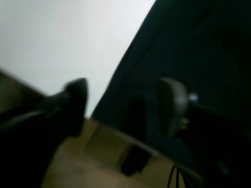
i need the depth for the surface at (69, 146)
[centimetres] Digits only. 91.5
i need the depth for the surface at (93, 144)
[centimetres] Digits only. 92.0
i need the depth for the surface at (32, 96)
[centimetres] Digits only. 85.9
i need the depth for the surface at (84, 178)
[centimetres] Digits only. 92.5
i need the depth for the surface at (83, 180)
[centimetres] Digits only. 92.5
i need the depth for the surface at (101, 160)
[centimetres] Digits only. 92.9
